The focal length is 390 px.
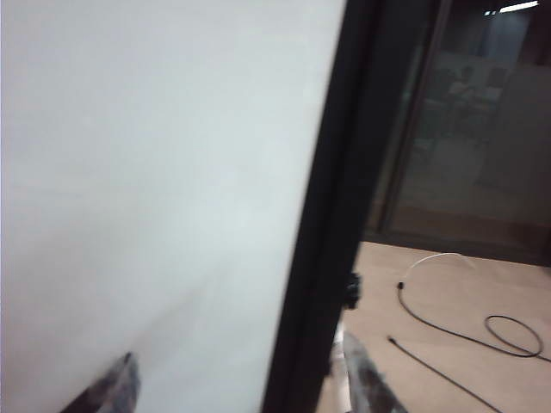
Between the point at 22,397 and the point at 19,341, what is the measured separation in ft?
0.168

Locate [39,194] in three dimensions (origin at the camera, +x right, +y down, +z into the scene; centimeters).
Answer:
(-14.1, -0.7, 23.0)

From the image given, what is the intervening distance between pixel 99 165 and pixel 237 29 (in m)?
0.108

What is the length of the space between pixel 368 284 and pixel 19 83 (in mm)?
2029

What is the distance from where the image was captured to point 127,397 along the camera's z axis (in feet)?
0.303

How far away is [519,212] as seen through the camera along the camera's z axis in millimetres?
2377

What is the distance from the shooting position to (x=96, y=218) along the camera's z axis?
0.771 feet

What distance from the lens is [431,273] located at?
2309 millimetres

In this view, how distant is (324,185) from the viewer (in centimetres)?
22.5

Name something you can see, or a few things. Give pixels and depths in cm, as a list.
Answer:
- whiteboard (156,172): 22.6 cm

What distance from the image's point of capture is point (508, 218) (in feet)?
7.860

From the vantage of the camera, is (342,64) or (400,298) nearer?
(342,64)

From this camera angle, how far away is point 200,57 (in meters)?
0.204

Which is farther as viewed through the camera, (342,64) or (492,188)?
(492,188)

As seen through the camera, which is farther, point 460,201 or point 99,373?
point 460,201

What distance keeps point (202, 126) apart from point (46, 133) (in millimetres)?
86

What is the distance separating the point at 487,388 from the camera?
1.509 metres

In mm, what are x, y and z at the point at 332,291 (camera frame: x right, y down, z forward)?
(32, 52, 238)
